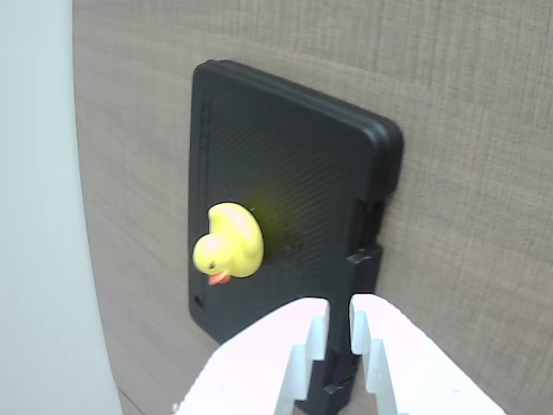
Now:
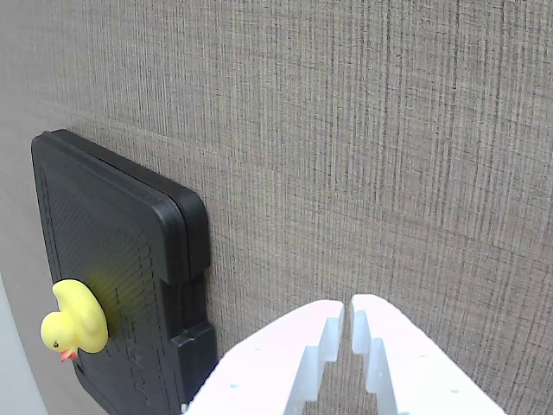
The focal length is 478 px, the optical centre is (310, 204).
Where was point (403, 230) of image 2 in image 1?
out of view
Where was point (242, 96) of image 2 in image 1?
[456, 46]
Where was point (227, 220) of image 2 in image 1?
[425, 147]
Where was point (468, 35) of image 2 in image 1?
out of view
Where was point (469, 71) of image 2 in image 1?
out of view
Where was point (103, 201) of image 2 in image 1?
[294, 122]
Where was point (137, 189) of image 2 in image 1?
[343, 112]
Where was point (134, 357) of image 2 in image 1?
[286, 283]
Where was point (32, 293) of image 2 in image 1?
[123, 232]
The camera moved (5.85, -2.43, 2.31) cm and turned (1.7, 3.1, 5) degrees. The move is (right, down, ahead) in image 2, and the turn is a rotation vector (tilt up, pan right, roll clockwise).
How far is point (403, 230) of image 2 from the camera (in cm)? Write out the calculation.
In image 1: out of view, so can't triangulate
Estimated depth ≈ 11.9 cm
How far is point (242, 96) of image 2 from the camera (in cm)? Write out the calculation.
In image 1: (456, 46)
Lens distortion: too large to triangulate
Estimated depth ≈ 13.5 cm
